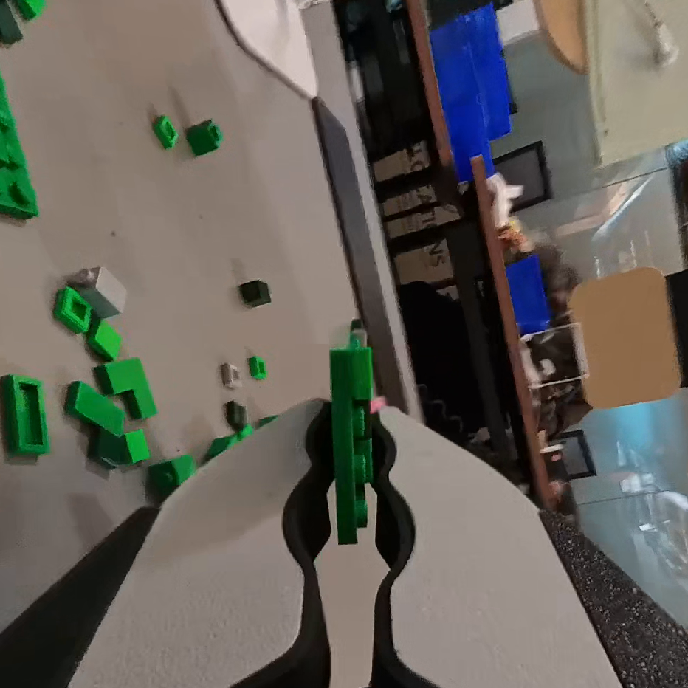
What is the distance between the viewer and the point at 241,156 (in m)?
0.293

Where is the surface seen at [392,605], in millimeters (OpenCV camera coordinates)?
(6, 35, 72)

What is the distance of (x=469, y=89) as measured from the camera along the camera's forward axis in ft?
5.732

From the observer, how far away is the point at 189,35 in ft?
0.887

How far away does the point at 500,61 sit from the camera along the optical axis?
1.898 metres

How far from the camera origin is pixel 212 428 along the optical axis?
0.645 feet

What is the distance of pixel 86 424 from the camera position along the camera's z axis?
0.466ft

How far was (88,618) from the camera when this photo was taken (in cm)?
7.1

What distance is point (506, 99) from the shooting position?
193.1cm

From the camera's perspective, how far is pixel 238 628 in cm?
6.9
